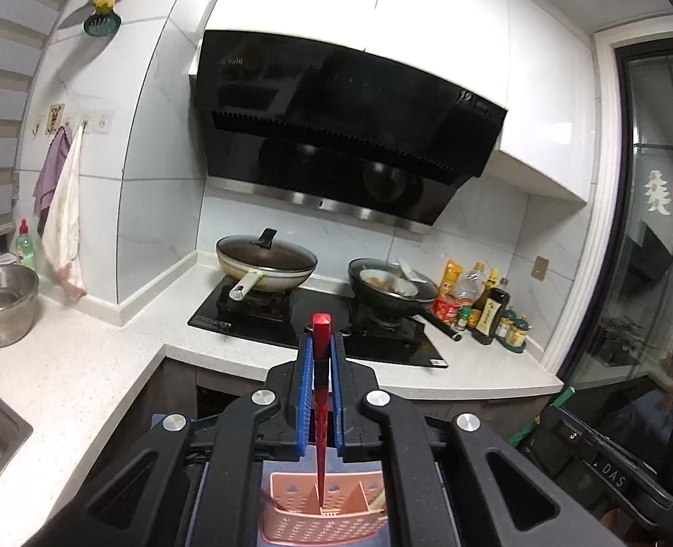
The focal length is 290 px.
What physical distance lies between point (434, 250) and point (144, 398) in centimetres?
117.5

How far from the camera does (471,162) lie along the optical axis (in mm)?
766

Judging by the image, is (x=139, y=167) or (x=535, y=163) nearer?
(x=139, y=167)

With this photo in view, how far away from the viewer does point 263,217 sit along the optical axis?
110.4 centimetres

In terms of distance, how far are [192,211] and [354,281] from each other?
2.120 ft

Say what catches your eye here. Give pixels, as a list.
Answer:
- red square-section chopstick (320,412)
- pink perforated plastic utensil basket (320,520)

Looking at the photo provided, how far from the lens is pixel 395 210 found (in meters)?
1.05

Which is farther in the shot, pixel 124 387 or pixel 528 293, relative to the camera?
pixel 528 293

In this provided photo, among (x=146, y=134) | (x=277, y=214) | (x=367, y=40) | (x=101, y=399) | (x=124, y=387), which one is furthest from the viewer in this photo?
(x=277, y=214)

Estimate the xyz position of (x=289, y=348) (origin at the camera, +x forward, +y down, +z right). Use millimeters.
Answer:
(731, 196, -121)

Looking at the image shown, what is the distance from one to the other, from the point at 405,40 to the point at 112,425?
1.10m

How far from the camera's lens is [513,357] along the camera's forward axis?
963 mm

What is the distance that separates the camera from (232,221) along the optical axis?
1095 millimetres

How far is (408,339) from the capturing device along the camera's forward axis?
2.989ft

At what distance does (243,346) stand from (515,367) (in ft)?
3.04

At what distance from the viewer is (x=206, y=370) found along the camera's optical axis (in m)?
0.63

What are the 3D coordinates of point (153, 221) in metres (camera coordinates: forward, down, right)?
(0.680, -0.140, -0.504)

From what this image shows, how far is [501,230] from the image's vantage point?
1.22 meters
